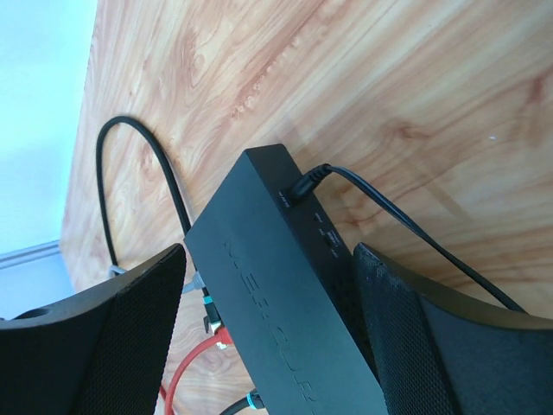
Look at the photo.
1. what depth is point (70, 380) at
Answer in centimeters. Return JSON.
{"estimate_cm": 6.5}
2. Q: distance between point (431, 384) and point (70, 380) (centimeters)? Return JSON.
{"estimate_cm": 7.9}
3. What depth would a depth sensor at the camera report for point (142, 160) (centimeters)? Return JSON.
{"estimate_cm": 31.7}
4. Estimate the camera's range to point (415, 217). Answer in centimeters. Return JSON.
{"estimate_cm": 12.7}
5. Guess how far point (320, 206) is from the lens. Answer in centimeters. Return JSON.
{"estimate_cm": 16.0}
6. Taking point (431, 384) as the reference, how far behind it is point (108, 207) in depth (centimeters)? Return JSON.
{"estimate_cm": 36.2}
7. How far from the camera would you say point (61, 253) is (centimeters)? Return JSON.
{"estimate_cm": 91.2}
